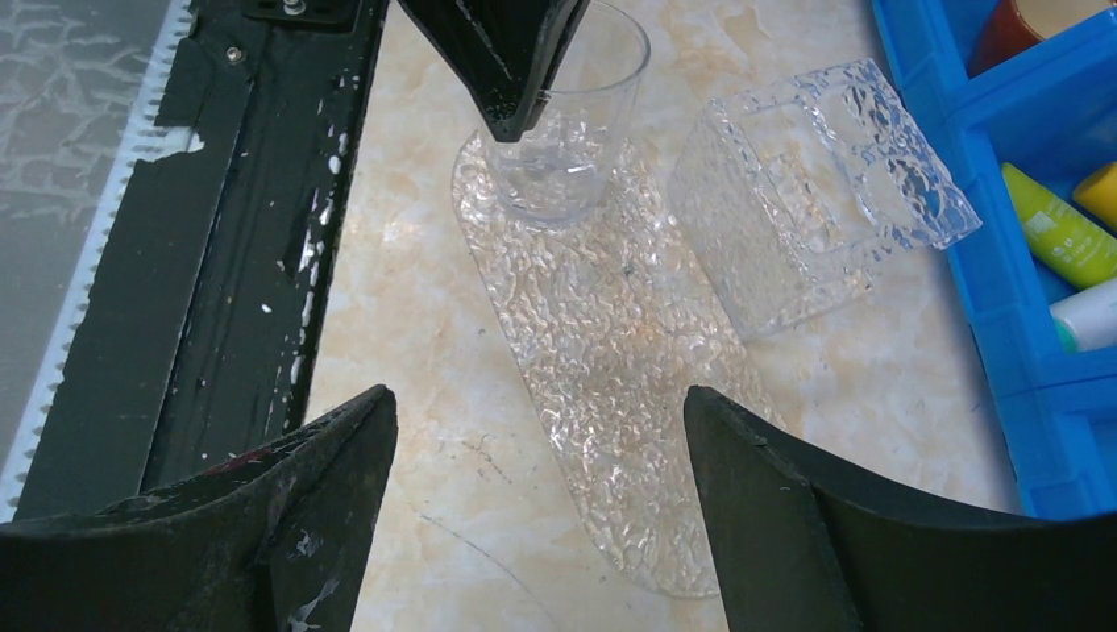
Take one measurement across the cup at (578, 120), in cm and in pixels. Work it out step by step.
Real span ≈ 11.8 cm
Opposite edges: (503, 207), (648, 41)
Span in the image = √((648 − 503)² + (207 − 41)²) = 220 px
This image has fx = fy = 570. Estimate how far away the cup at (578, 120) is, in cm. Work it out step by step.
Distance from the camera = focal length × real span / span in the image = 570 × 11.8 / 220 = 30.6 cm
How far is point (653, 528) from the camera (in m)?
0.281
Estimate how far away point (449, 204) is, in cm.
33.4
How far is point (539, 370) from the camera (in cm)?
30.3
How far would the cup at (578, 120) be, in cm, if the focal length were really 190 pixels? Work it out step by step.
Distance from the camera = focal length × real span / span in the image = 190 × 11.8 / 220 = 10.2 cm
